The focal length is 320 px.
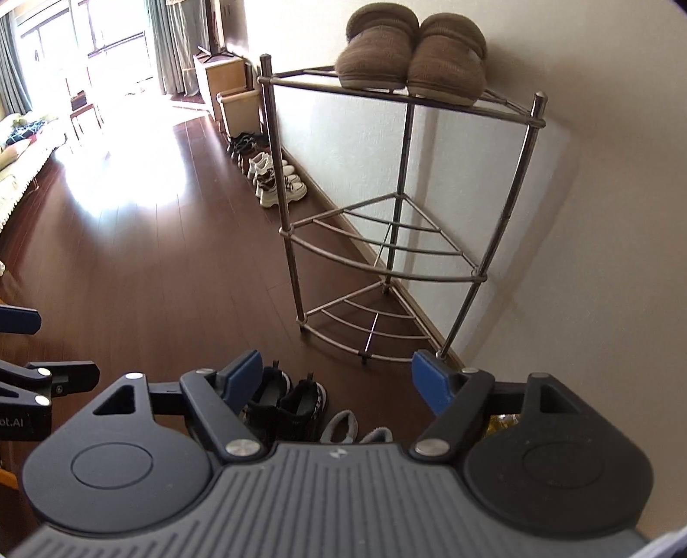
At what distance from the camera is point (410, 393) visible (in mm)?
988

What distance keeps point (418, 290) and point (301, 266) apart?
1.682ft

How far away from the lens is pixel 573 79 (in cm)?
35.8

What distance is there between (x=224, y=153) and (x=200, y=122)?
0.912m

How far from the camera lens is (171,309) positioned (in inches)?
47.23

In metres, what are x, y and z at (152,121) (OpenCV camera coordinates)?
(-2.114, -1.766, 2.840)

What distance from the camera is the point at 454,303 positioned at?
37.17 inches

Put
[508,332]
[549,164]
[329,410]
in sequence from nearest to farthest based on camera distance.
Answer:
[549,164]
[508,332]
[329,410]

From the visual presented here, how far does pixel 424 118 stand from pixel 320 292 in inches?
29.78

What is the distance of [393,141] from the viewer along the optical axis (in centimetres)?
92.1

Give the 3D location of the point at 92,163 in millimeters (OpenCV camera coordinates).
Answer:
(-2382, -1105, 2258)

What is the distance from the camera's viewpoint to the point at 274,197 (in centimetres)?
163.7

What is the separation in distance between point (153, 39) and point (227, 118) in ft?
8.831

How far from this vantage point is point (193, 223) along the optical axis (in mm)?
1569

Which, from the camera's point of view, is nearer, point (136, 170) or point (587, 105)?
point (587, 105)

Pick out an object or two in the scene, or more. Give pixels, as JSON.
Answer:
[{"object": "metal corner rack", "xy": [388, 241]}]

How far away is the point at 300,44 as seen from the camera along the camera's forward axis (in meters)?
1.191
